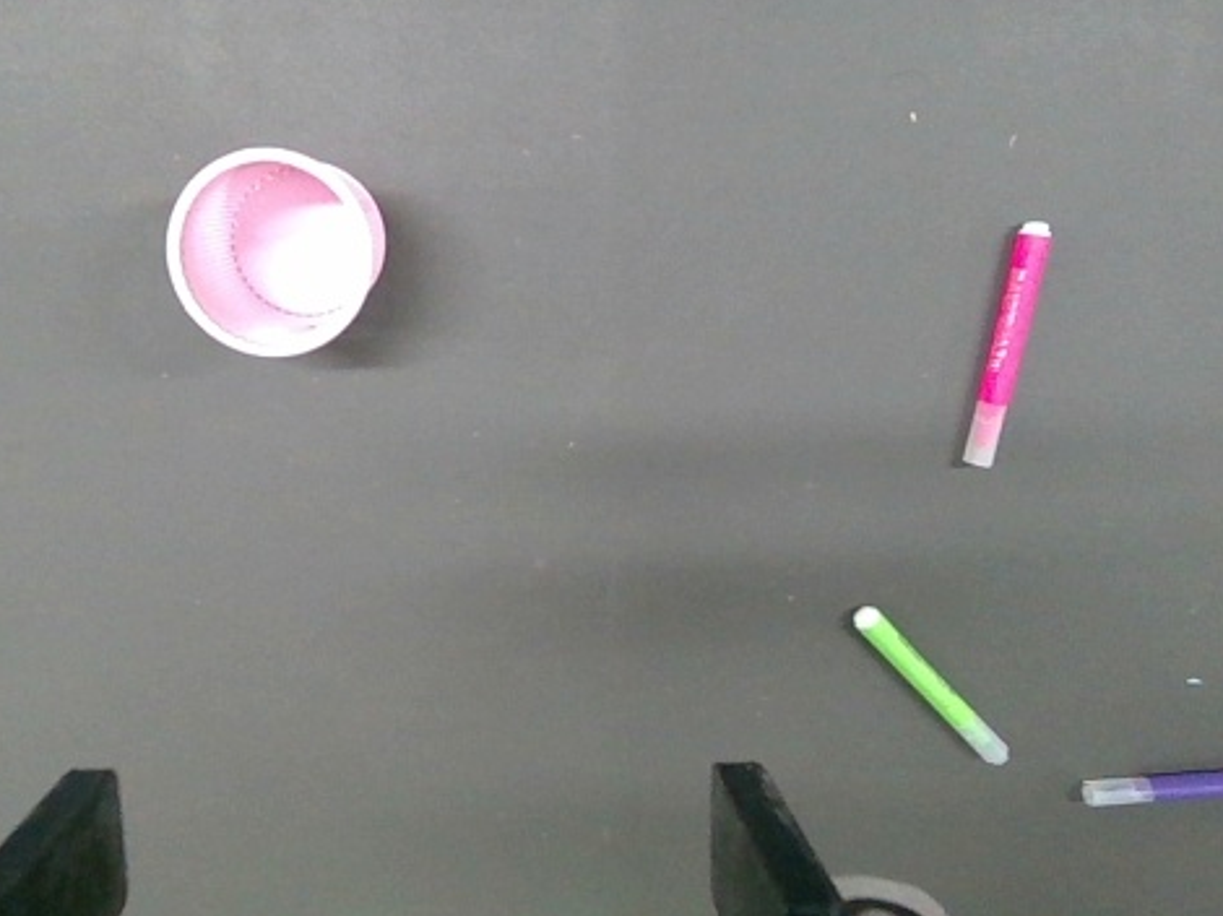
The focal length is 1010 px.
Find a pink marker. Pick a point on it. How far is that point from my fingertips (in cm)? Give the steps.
Where the fingertips would meet: at (421, 832), depth ≈ 16.4 cm
Pink marker: at (1023, 284), depth ≈ 53.1 cm
Ahead = object depth - fingertip depth = 53.1 - 16.4 = 36.7 cm
Right of the fingertips ≈ 29.6 cm
Down from the fingertips ≈ -15.0 cm
Straight-line distance = sqrt(ahead^2 + right^2 + down^2) = sqrt(36.7^2 + 29.6^2 + (-15.0)^2) = 49.5 cm
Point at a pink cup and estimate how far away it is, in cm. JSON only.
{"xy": [277, 232], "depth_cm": 52.9}
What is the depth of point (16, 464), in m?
0.567
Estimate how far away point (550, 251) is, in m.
0.535
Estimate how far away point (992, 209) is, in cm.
52.9
